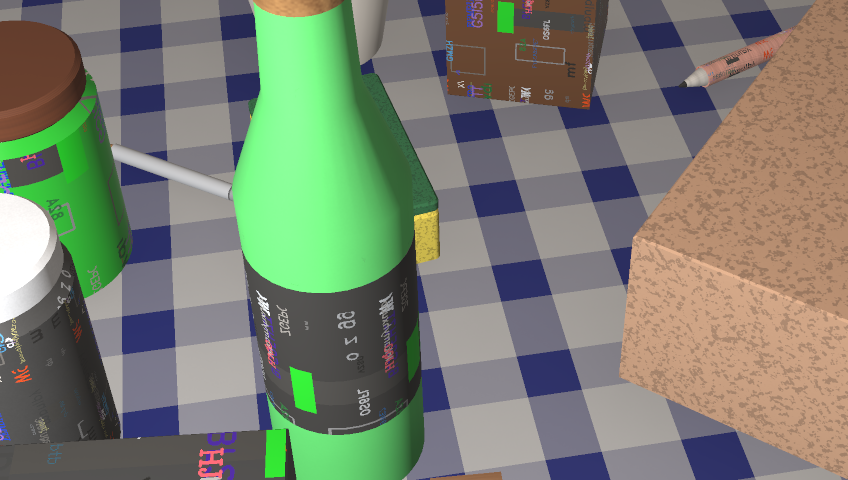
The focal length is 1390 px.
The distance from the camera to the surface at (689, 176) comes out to 54.4 cm.
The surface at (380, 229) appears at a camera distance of 44.9 cm.
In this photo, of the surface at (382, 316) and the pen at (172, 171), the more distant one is the pen at (172, 171).
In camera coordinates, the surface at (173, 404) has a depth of 57.5 cm.
